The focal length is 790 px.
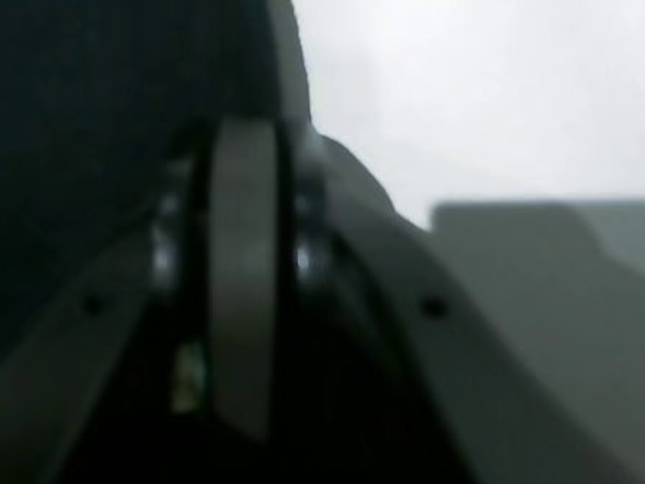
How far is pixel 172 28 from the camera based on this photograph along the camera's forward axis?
146 mm

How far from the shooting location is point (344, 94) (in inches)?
6.18

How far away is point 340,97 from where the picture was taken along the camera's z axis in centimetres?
15.7

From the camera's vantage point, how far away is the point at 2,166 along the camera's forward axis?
0.485ft

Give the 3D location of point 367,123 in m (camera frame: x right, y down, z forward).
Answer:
(0.009, -0.024, 0.160)

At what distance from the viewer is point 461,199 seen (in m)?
0.159

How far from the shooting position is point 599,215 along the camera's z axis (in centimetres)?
15.5

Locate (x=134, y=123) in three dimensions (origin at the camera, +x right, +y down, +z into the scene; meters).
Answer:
(-0.036, -0.022, 0.146)

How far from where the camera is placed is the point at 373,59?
160mm

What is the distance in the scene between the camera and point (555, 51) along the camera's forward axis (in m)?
0.154

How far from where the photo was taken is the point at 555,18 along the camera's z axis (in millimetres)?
154
